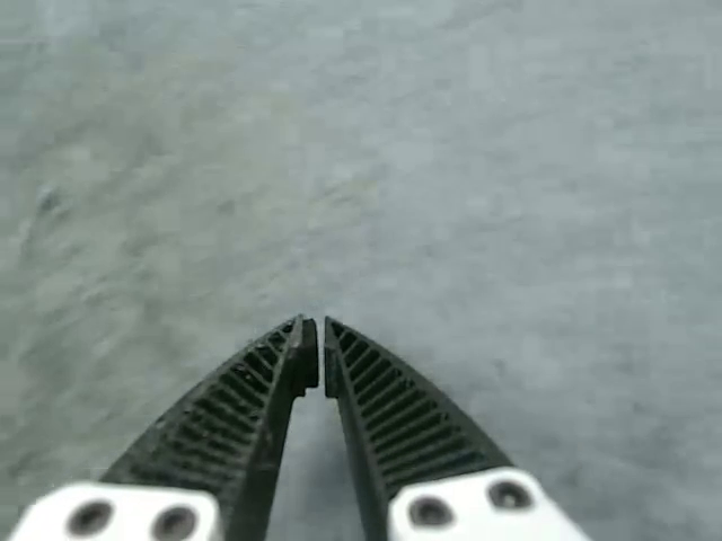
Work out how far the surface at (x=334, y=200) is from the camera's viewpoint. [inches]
About 7.3 in.

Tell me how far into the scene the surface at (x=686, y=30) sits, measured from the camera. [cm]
About 22.8 cm.

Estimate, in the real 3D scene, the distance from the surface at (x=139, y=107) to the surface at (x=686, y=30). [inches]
About 9.3 in.

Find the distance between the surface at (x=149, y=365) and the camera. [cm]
About 15.4 cm.

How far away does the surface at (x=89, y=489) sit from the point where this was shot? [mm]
About 75 mm.

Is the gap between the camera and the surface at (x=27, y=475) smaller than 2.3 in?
No.

